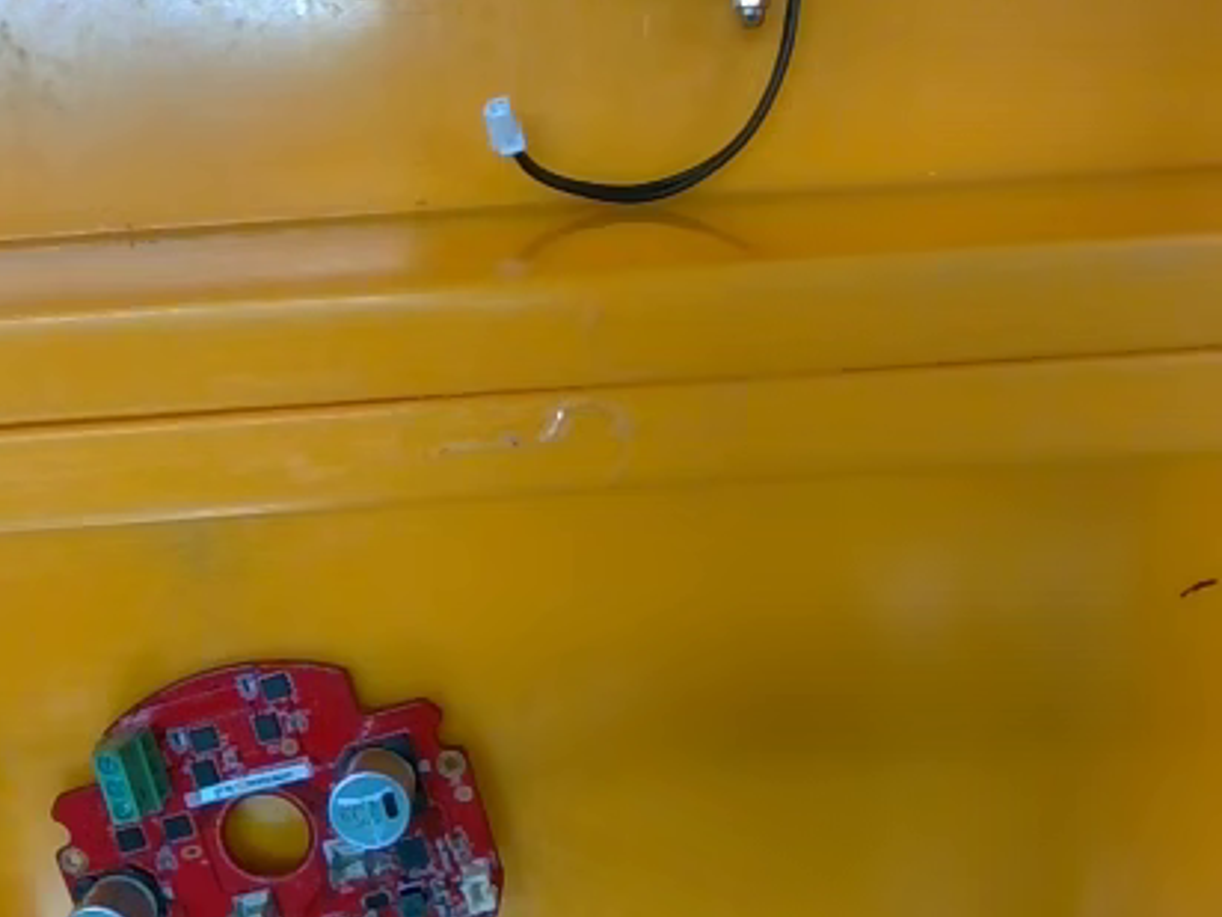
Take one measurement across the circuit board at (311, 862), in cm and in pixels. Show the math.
Actual size: about 9.4 cm
Edge pixels: (57, 862), (496, 862)
Size in pixels = 496 - 57 = 439 px
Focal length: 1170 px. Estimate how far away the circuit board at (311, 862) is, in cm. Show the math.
Distance from the camera = focal length * actual size / size in pixels = 1170 * 9.4 / 439 = 25.1 cm
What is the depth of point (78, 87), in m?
0.20
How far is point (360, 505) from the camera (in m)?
0.16
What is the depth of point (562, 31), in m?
0.20
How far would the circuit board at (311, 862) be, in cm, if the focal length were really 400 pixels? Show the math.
Distance from the camera = focal length * actual size / size in pixels = 400 * 9.4 / 439 = 8.6 cm
